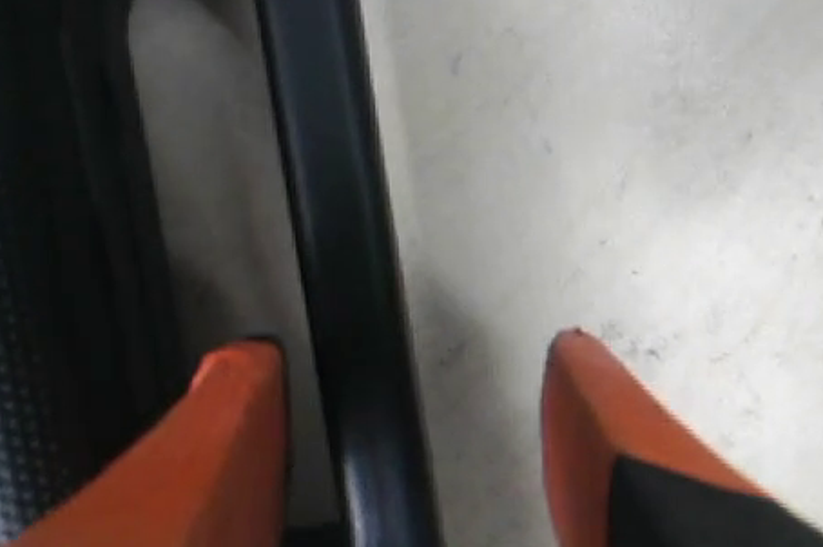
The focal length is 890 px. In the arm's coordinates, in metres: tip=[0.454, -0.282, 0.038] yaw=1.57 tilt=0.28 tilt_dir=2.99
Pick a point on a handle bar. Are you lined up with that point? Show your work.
Handle bar: at (323, 118)
Where the gripper would land: (418, 401)
Offset right in the image ≈ -0.013 m
Offset up in the image ≈ 0.038 m
Image right, in the arm's axes = (cos(yaw), sin(yaw)) = (cos(1.57), sin(1.57)) = (0.001, 1.000)
Image up, in the arm's axes = (-sin(yaw), cos(yaw)) = (-1.000, 0.001)
Move = offset right × image right + offset up × image up = -0.013 × (0.001, 1.000) + 0.038 × (-1.000, 0.001) = (-0.038, -0.013) m
Goal = tip + move = (0.454, -0.282) + (-0.038, -0.013) = (0.416, -0.295) m
Distance to move = √((-0.038)² + (-0.013)²) = 0.040 m
Lined up (within 0.02 m)? 0.040 ≥ 0.02, so no
